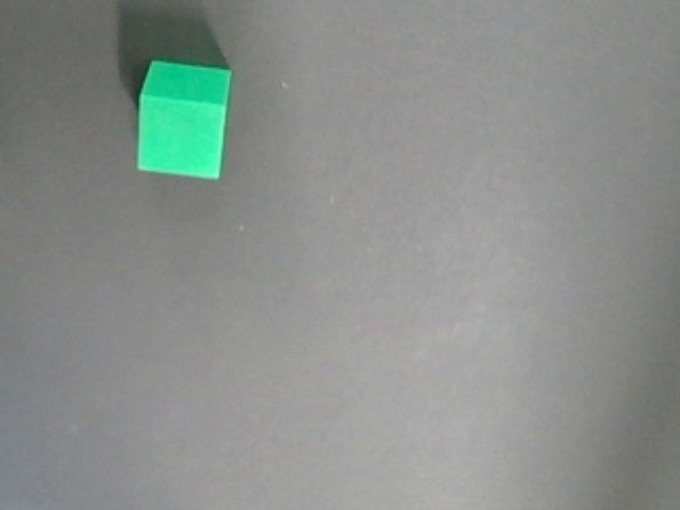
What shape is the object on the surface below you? It is a cube.
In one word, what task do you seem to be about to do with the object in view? Grasping
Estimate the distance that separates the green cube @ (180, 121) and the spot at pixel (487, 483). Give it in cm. about 32.8 cm
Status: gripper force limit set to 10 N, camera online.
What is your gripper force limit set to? My gripper force limit is set to 10 N.
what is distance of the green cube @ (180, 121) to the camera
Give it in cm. about 33.3 cm
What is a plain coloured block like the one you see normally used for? Stacking or building
